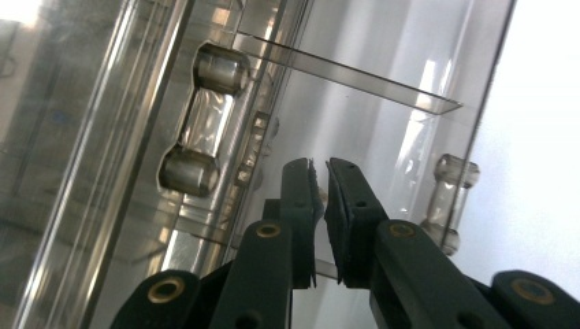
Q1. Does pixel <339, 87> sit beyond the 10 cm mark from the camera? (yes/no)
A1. Yes.

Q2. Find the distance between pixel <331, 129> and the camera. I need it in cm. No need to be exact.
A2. 15 cm.

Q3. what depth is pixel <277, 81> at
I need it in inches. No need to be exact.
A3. 6 in.

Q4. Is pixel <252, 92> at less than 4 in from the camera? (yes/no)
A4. No.

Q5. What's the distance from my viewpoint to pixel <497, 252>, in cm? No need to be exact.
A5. 15 cm.

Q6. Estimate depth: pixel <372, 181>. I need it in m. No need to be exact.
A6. 0.15 m.

